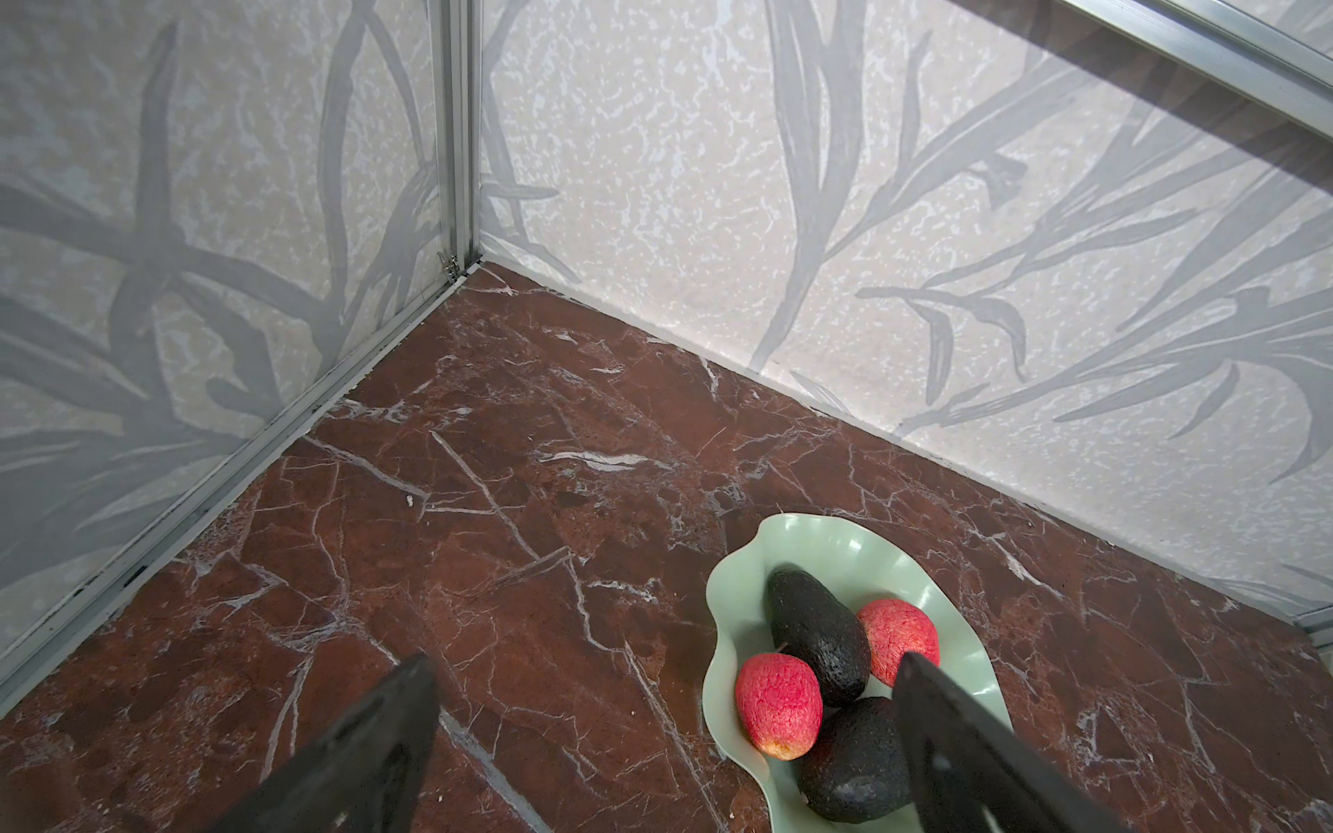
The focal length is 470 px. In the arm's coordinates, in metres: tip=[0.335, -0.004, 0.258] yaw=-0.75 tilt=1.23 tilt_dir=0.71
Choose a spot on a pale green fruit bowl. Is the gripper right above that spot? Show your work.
Pale green fruit bowl: pixel (727, 599)
Spot straight below the gripper: (527, 813)
Error right in the picture ~ 0.115 m
Error up in the picture ~ 0.111 m
Picture right, in the arm's axes = (cos(yaw), sin(yaw)) = (cos(-0.75), sin(-0.75)) = (0.732, -0.682)
Picture up, in the arm's axes = (-sin(yaw), cos(yaw)) = (0.682, 0.732)
Move = error right * picture right + error up * picture up = 0.115 * (0.732, -0.682) + 0.111 * (0.682, 0.732) = (0.160, 0.003) m
Goal = tip + move = (0.335, -0.004) + (0.160, 0.003) = (0.495, -0.001) m
Distance to move = sqrt(0.160**2 + 0.003**2) = 0.160 m
Lined up (within 0.02 m)? 0.160 >= 0.02, so no
